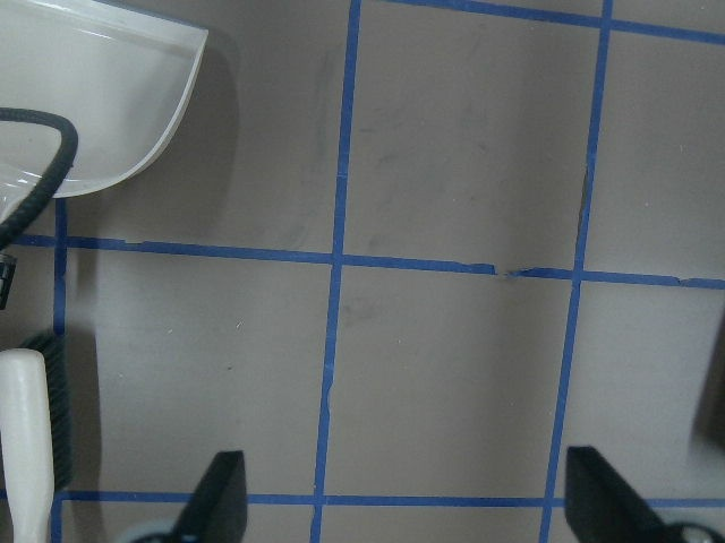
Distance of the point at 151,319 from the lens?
Close to 477 millimetres.
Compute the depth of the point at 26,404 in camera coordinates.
Close to 418 millimetres.
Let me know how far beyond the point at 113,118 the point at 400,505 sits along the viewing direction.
70 millimetres, approximately.
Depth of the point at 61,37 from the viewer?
Depth: 441 millimetres.
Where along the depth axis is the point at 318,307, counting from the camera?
Close to 493 millimetres.
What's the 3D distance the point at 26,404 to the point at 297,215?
It comes to 270 millimetres.
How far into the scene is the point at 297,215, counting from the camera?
It's roughly 481 millimetres from the lens.
